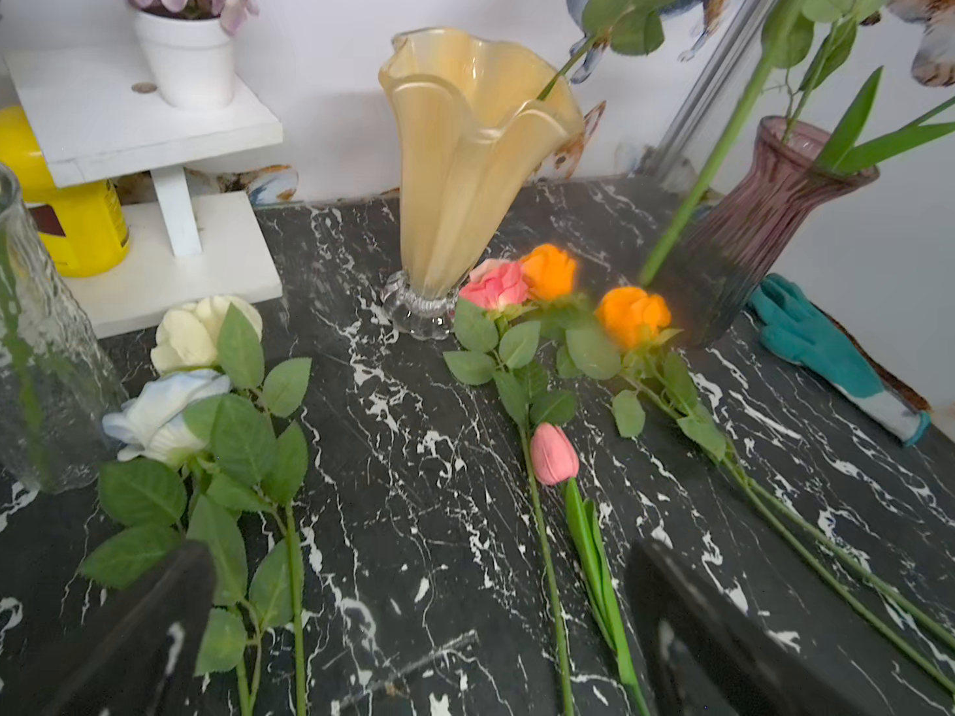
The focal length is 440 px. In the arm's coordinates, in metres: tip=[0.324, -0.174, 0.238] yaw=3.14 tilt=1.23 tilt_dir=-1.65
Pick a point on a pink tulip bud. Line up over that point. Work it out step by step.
Pink tulip bud: at (556, 464)
Spot straight below the gripper: (344, 685)
Error right in the picture ≈ 0.147 m
Error up in the picture ≈ 0.125 m
Picture right, in the arm's axes = (cos(yaw), sin(yaw)) = (cos(3.14), sin(3.14)) = (-1.000, 0.002)
Picture up, in the arm's axes = (-sin(yaw), cos(yaw)) = (-0.002, -1.000)
Move = error right × picture right + error up × picture up = 0.147 × (-1.000, 0.002) + 0.125 × (-0.002, -1.000) = (-0.147, -0.125) m
Goal = tip + move = (0.324, -0.174) + (-0.147, -0.125) = (0.177, -0.299) m
Length of the move = √((-0.147)² + (-0.125)²) = 0.193 m
Lined up before the move (within 0.02 m)? 0.193 ≥ 0.02, so no
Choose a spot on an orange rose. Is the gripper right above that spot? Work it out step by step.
Orange rose: at (635, 314)
Spot straight below the gripper: (344, 685)
Error right in the picture ≈ 0.257 m
Error up in the picture ≈ 0.274 m
Picture right, in the arm's axes = (cos(yaw), sin(yaw)) = (cos(3.14), sin(3.14)) = (-1.000, 0.002)
Picture up, in the arm's axes = (-sin(yaw), cos(yaw)) = (-0.002, -1.000)
Move = error right × picture right + error up × picture up = 0.257 × (-1.000, 0.002) + 0.274 × (-0.002, -1.000) = (-0.258, -0.273) m
Goal = tip + move = (0.324, -0.174) + (-0.258, -0.273) = (0.066, -0.447) m
Length of the move = √((-0.258)² + (-0.273)²) = 0.376 m
Lined up (within 0.02 m)? 0.376 ≥ 0.02, so no
